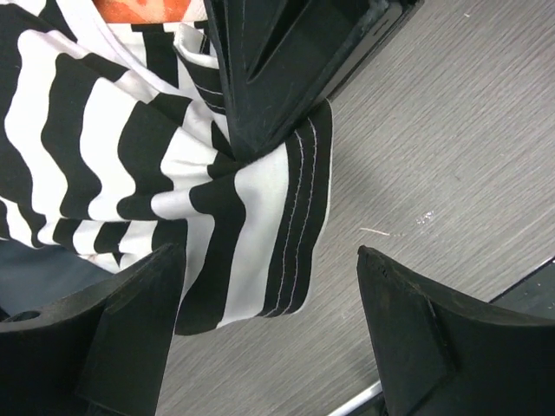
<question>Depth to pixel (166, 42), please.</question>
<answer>0.197 meters</answer>
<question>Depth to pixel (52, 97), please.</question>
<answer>0.196 meters</answer>
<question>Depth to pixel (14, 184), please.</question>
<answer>0.215 meters</answer>
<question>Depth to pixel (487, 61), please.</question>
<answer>0.241 meters</answer>
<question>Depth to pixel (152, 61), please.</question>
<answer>0.199 meters</answer>
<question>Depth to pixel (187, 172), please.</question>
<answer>0.188 meters</answer>
